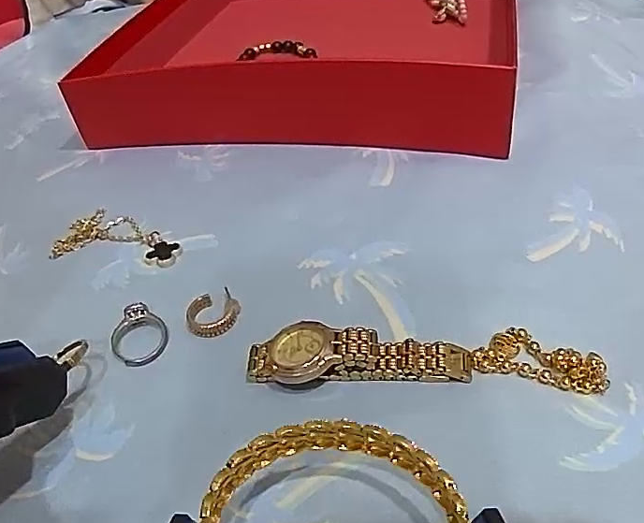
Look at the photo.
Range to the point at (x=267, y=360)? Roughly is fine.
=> 175 millimetres
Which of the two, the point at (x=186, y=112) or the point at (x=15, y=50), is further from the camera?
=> The point at (x=15, y=50)
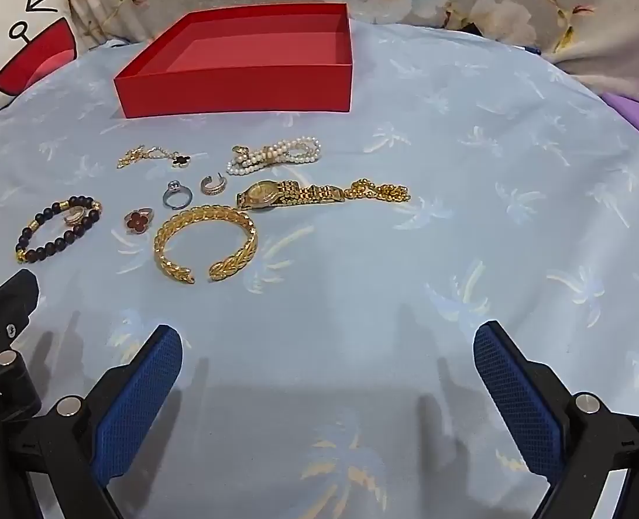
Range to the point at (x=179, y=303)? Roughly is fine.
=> 173 millimetres
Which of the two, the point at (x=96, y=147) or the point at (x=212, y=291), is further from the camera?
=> The point at (x=96, y=147)
